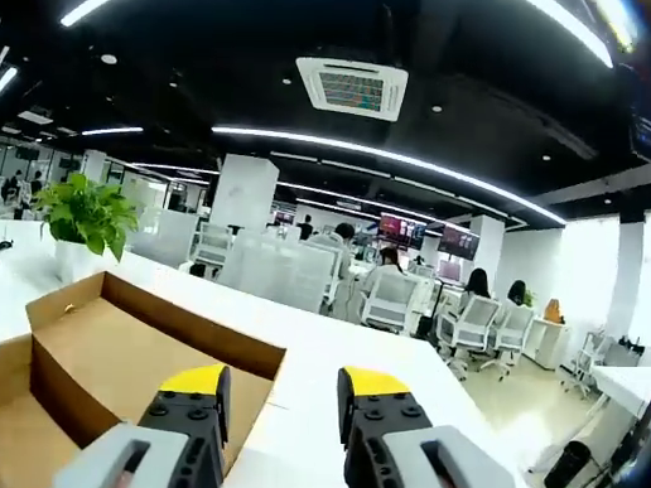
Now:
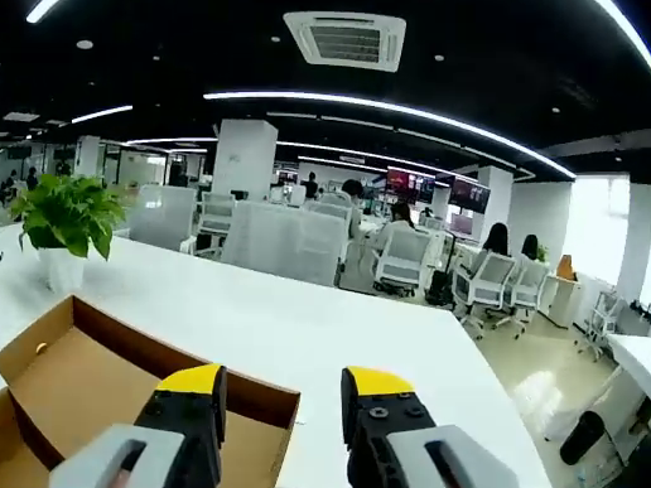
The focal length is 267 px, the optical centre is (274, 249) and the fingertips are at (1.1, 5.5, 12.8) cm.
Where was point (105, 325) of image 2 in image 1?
[133, 296]
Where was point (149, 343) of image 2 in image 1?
[174, 310]
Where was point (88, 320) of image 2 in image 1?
[117, 292]
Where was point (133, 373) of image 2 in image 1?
[155, 339]
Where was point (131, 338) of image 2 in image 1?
[158, 306]
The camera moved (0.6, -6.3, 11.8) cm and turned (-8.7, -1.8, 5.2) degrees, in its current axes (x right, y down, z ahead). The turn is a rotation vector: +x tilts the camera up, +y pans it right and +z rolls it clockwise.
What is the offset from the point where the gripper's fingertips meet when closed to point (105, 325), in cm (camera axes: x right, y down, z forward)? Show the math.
Match in image 1: (133, 296)
Lens distortion: too large to triangulate
Estimated depth ≈ 24.4 cm
Right of the camera ≈ -18.9 cm
Down from the camera ≈ 8.6 cm
Offset = (right, down, depth) - fingertips = (-18.9, 8.6, 24.4) - (1.1, 5.5, 12.8) = (-20.0, 3.1, 11.6) cm
Between the fingers? no
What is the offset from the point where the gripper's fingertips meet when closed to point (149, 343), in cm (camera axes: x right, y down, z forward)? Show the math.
Match in image 1: (174, 310)
Lens distortion: too large to triangulate
Estimated depth ≈ 23.0 cm
Right of the camera ≈ -12.4 cm
Down from the camera ≈ 9.3 cm
Offset = (right, down, depth) - fingertips = (-12.4, 9.3, 23.0) - (1.1, 5.5, 12.8) = (-13.5, 3.8, 10.2) cm
Between the fingers? no
